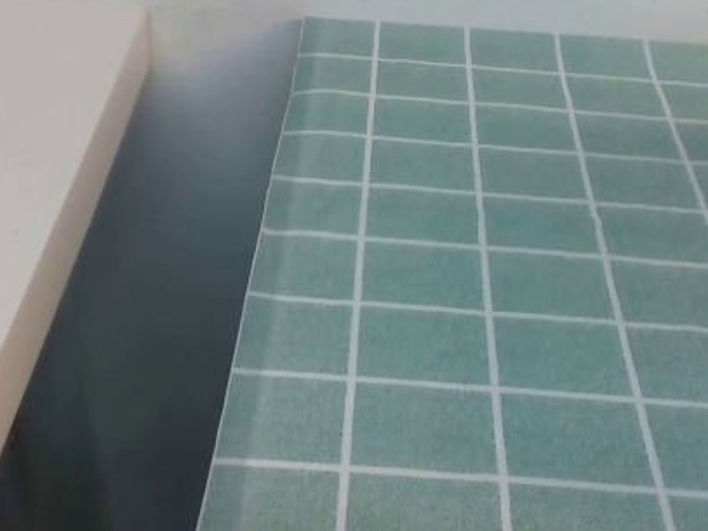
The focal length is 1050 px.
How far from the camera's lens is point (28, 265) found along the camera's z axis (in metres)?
0.395

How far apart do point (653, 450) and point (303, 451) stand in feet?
0.373

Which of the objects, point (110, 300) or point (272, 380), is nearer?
point (272, 380)

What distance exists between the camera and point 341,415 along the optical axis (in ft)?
1.115

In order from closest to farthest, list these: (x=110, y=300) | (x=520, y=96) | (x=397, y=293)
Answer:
(x=397, y=293) → (x=520, y=96) → (x=110, y=300)

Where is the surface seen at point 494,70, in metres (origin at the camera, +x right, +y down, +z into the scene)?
(0.074, -0.103, 0.556)

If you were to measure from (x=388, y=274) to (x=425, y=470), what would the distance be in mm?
102

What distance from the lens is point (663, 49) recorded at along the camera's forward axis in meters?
0.591

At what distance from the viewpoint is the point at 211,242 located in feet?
2.168

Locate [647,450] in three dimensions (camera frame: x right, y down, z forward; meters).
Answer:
(0.096, 0.060, 0.338)

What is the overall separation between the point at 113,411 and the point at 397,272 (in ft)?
1.280

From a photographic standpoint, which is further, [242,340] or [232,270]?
[232,270]

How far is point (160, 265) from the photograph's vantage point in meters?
0.669

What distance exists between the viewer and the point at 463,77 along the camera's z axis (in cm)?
54.6

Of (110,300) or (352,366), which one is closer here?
(352,366)

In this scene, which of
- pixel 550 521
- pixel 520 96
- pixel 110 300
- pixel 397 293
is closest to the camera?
pixel 550 521

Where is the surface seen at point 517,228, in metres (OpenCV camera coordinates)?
(0.068, -0.015, 0.438)

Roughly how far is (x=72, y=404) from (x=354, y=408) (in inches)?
17.07

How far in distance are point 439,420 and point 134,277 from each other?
374mm

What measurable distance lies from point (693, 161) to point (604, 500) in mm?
229

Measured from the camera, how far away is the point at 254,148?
0.626 metres

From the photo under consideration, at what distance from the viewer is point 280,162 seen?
46.5cm

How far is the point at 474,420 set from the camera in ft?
1.127
